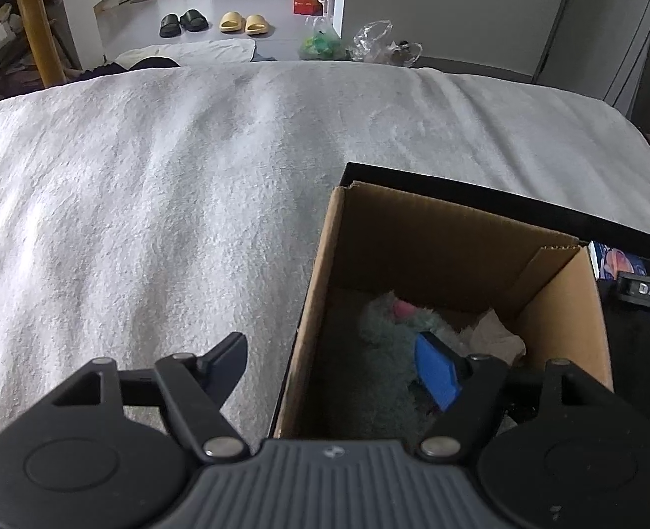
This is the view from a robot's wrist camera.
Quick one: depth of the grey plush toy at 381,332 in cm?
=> It's about 16.7 cm away.
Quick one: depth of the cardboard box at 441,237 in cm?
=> It's about 19.9 cm away.
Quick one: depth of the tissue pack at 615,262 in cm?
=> It's about 25.3 cm away.
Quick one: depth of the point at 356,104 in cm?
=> It's about 39.9 cm away.
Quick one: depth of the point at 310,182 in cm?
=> It's about 32.2 cm away.
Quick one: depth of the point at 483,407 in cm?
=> It's about 7.2 cm away.
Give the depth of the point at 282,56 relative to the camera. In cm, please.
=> The depth is 129.8 cm.
